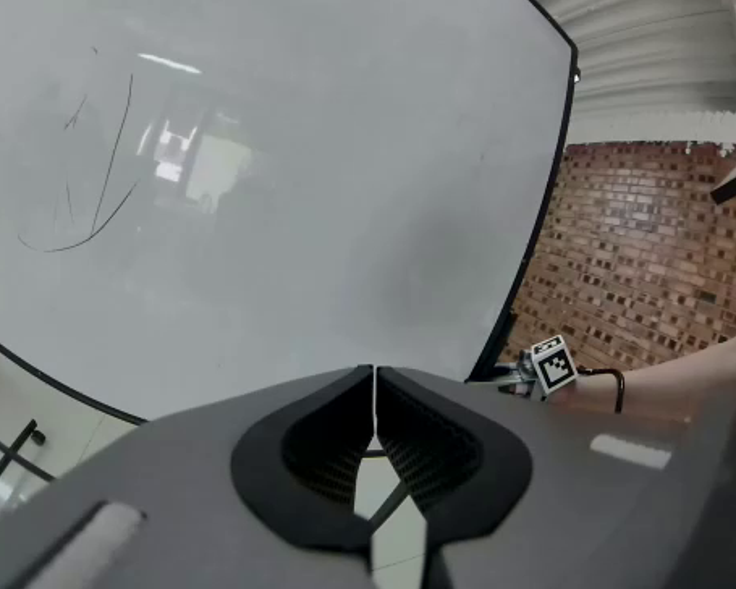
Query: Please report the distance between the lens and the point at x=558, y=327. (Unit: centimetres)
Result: about 141.9 cm
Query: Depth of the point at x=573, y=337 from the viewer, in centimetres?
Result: about 132.0 cm
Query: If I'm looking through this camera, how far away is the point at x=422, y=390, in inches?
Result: about 3.5 in
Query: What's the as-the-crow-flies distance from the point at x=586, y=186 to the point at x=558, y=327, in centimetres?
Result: about 104.9 cm
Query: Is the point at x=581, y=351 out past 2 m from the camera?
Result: no
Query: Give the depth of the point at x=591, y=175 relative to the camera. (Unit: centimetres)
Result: about 125.1 cm
